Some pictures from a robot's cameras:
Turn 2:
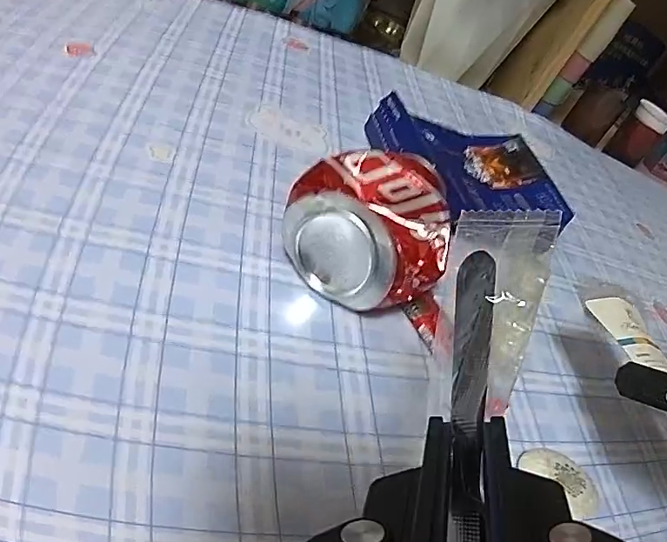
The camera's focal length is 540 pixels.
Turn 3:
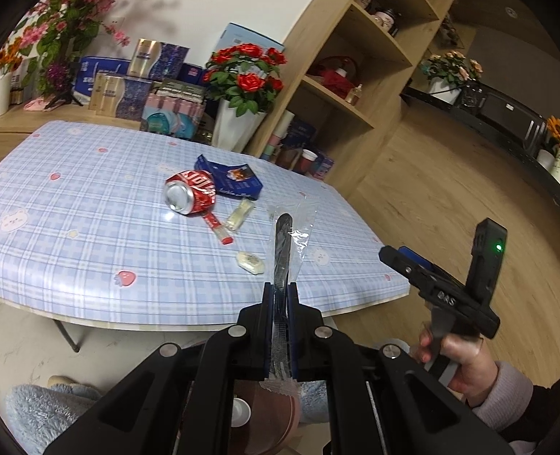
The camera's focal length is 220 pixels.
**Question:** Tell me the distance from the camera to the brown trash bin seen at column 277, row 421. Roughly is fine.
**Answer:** 345 mm

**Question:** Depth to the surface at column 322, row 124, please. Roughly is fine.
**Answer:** 1132 mm

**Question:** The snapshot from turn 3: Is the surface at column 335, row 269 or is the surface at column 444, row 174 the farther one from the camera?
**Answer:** The surface at column 444, row 174

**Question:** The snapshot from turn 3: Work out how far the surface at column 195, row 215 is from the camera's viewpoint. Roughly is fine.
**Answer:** 394 mm

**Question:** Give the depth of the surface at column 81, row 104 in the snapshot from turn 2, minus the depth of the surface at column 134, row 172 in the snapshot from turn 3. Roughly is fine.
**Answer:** -65 mm

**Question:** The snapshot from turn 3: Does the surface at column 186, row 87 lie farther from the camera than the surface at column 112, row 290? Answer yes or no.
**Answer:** Yes

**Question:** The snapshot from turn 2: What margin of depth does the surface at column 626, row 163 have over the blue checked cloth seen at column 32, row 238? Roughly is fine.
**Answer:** 508 mm

